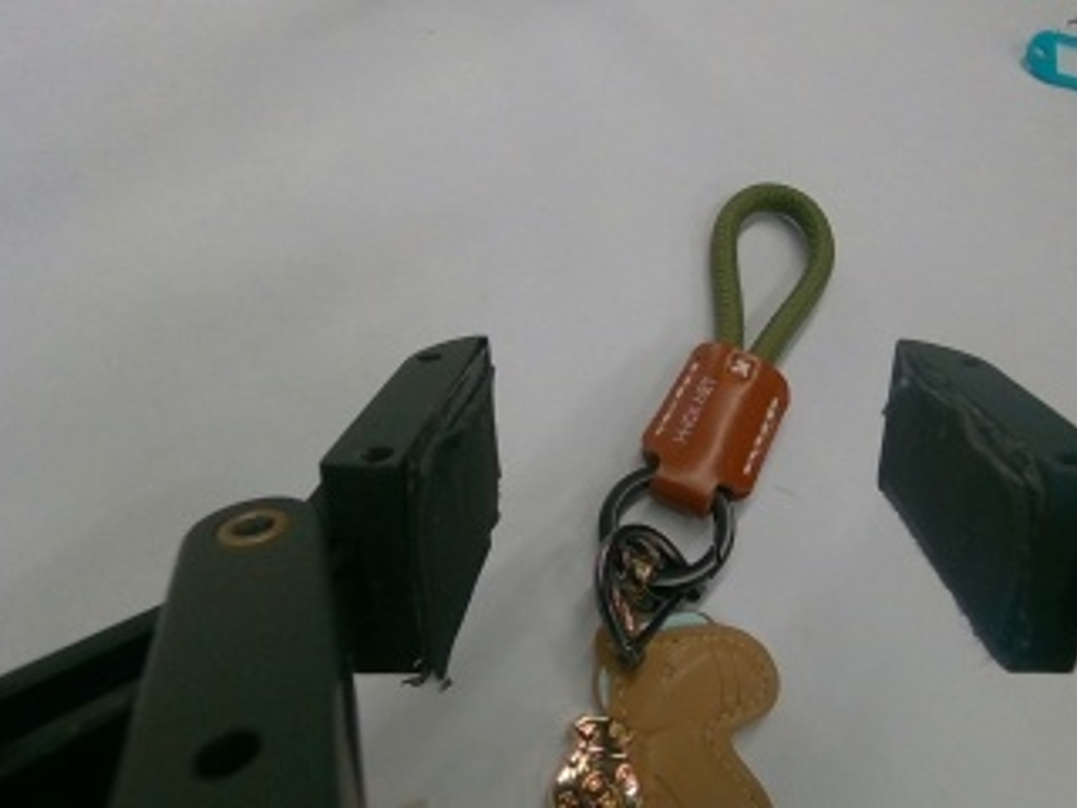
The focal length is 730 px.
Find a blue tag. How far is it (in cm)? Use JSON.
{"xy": [1075, 62], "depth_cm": 28.3}
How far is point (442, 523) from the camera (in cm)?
8.3
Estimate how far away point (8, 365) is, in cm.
14.1
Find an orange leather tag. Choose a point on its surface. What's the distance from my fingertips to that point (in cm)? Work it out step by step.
Where the fingertips would meet: at (678, 372), depth ~ 10.8 cm
Orange leather tag: at (711, 429), depth ~ 15.6 cm
Ahead = object depth - fingertip depth = 15.6 - 10.8 = 4.8 cm
Right of the fingertips ~ 0.9 cm
Down from the fingertips ~ 1.0 cm
Straight-line distance = sqrt(ahead**2 + right**2 + down**2) = sqrt(4.8**2 + 0.9**2 + 1.0**2) = 5.0 cm
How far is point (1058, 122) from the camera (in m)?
0.270
